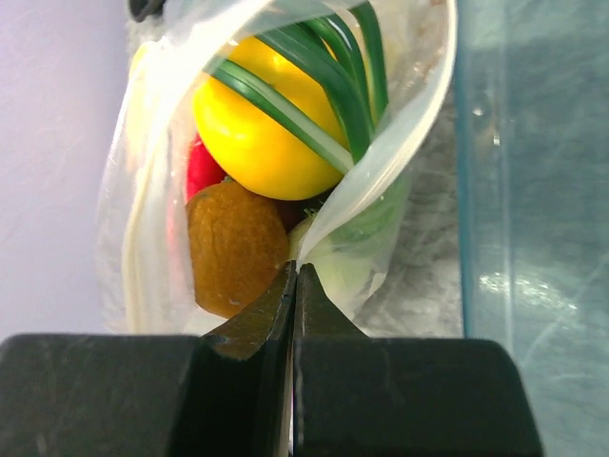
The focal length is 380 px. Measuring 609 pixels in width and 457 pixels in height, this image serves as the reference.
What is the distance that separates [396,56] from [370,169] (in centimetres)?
10.6

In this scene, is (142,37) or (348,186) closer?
(348,186)

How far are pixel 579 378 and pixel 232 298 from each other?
0.518ft

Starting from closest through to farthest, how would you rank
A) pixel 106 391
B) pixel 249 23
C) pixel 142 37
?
1. pixel 106 391
2. pixel 249 23
3. pixel 142 37

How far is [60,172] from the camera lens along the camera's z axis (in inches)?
23.25

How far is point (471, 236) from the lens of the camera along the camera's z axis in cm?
19.5

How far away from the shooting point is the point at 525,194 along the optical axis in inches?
6.83

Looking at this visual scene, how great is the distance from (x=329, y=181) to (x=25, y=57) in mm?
611

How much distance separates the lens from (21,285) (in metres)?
0.586

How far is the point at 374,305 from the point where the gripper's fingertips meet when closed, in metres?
0.116

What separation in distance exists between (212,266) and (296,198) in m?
0.048

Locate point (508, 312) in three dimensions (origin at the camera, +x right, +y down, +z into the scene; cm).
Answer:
(9.8, 4.3, 18.4)

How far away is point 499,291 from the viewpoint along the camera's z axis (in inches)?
7.36

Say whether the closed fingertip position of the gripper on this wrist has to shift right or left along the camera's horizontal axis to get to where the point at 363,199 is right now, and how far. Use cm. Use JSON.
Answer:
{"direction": "right", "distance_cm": 2.5}

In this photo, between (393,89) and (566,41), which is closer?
(566,41)

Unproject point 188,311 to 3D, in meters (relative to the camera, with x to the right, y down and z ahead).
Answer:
(-0.059, 0.041, 0.178)

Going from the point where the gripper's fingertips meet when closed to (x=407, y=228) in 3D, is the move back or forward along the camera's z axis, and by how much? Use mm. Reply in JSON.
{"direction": "forward", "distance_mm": 75}

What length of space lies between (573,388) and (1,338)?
74.3 cm

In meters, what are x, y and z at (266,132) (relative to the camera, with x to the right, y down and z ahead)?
(-0.017, -0.036, 0.144)

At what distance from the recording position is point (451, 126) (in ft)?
0.649

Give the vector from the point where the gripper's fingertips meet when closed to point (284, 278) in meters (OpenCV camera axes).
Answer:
(-0.004, -0.001, -0.025)

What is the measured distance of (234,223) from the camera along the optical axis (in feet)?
0.549

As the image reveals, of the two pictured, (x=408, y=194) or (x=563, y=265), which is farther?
(x=408, y=194)

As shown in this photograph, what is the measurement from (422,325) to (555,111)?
0.131 metres

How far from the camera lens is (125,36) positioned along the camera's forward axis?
59.8 cm

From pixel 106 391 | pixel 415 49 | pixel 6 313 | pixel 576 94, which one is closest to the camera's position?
pixel 106 391

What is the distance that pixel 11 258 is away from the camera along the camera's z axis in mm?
572
